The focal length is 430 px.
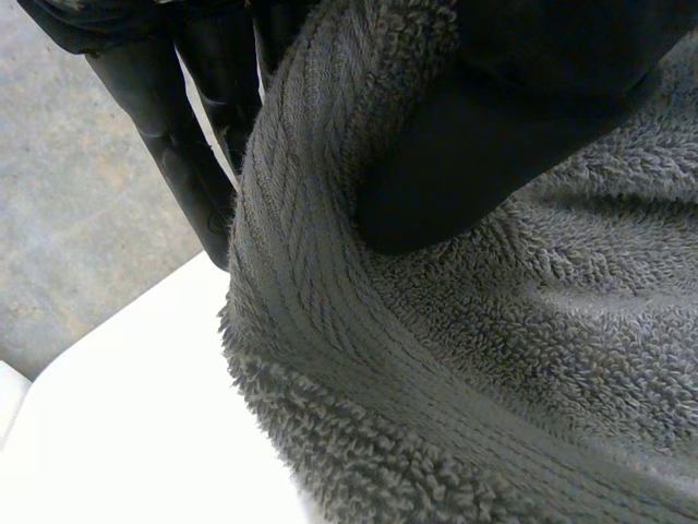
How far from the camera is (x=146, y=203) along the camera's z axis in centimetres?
56.6

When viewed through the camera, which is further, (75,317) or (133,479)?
(75,317)

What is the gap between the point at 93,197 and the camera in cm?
53.8

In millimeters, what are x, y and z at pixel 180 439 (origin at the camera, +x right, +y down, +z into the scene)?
(-132, 136, 332)

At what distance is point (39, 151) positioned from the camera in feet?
1.646

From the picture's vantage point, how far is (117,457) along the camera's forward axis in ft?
1.145

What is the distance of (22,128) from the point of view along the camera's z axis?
0.488m

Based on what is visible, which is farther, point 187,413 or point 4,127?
point 4,127

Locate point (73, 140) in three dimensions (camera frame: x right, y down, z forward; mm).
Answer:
(-334, -151, 512)

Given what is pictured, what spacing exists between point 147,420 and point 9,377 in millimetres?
291

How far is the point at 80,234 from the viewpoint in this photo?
0.544 m

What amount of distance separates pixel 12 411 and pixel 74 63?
1.337 ft

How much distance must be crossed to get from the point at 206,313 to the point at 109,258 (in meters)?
0.199

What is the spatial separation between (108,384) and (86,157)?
27.8cm

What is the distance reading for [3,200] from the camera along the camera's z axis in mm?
501

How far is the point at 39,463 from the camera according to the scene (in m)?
0.392

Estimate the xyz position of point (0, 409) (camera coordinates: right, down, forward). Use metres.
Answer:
(-0.394, 0.163, 0.479)

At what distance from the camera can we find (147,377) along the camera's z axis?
42.5cm

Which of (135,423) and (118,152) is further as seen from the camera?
(118,152)

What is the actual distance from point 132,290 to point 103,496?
32.4 centimetres

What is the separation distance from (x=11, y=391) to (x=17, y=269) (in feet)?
0.486
